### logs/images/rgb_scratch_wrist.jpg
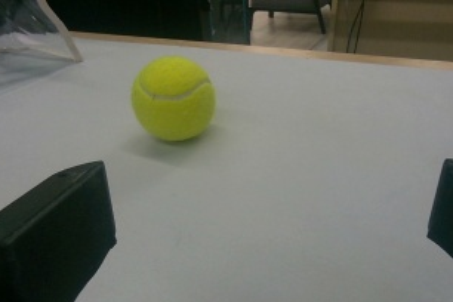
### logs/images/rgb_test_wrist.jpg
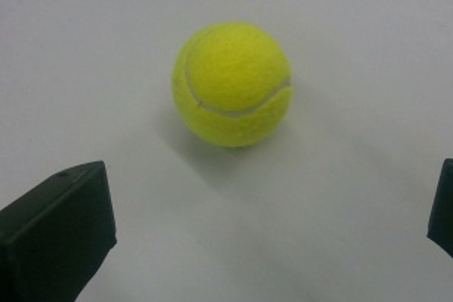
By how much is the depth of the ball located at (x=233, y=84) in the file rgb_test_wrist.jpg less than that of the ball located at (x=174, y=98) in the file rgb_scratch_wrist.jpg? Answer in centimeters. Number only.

8.1

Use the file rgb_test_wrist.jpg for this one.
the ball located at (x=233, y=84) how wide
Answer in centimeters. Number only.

6.1

